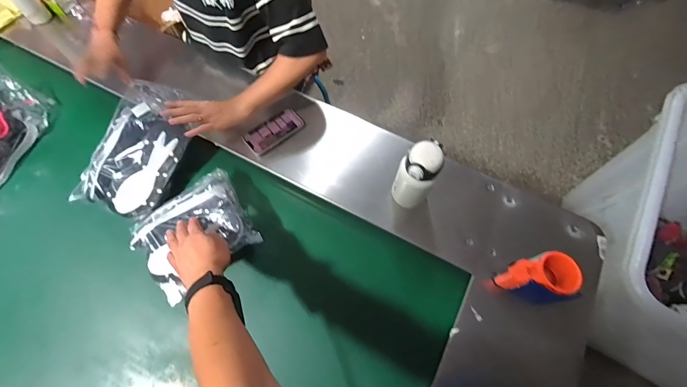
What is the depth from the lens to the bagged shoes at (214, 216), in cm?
70.3
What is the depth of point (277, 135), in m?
0.824
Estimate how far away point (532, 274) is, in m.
0.629
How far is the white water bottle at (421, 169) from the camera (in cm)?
68.5
